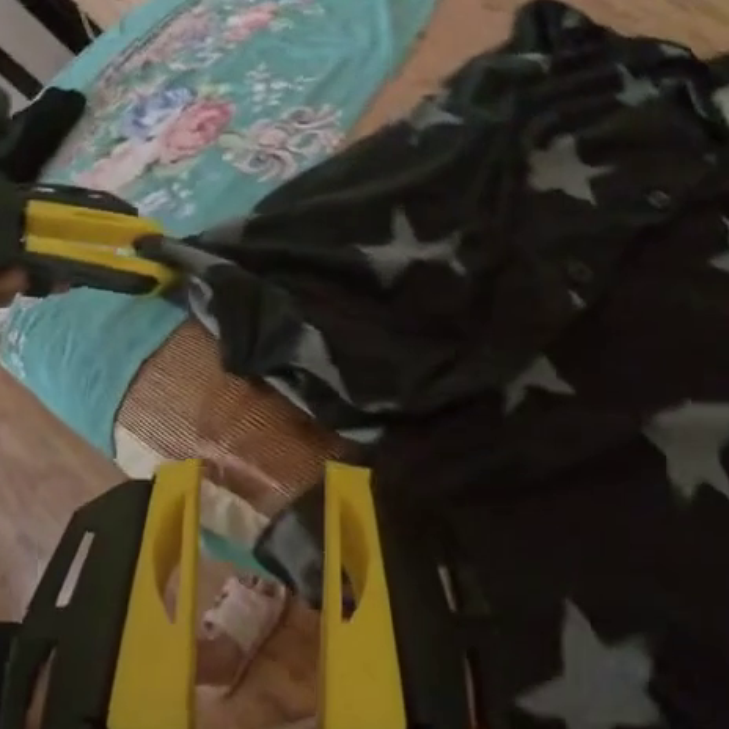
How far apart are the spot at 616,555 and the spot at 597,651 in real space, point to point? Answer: Roughly 47 mm in a straight line.
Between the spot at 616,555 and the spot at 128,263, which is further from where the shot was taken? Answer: Farther: the spot at 128,263
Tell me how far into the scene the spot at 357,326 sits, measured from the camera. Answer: Roughly 262 mm.
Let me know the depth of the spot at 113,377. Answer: I'd estimate 303 mm.
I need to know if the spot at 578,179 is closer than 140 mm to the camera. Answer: No
